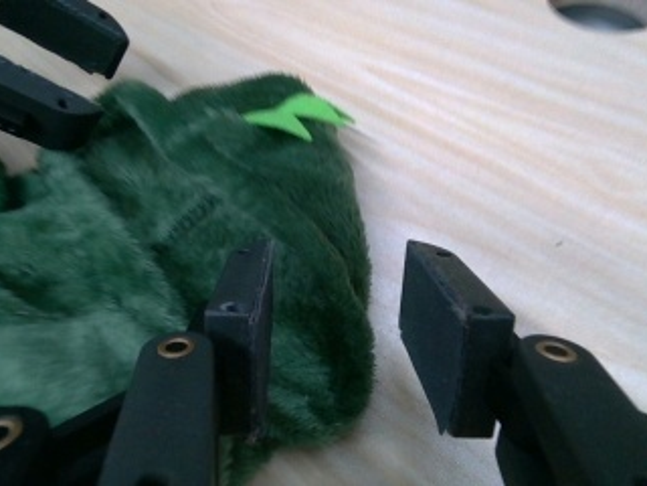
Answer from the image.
(1) distance camera the spot at <304, 318>
I need it in millimetres.
Solution: 95
(2) Give me the difference in range between the spot at <447, 100> and the spot at <522, 389>, the first being farther. I need it in millimetres.
Solution: 115
(3) Would you say the spot at <49, 63> sits under 100 mm away from the camera? Reply YES or NO.
Solution: NO
(4) What distance separates the spot at <225, 333> from the camera (millimetres)?
Solution: 69
(5) Camera distance of the spot at <645, 252> (millimetres)?
Solution: 141
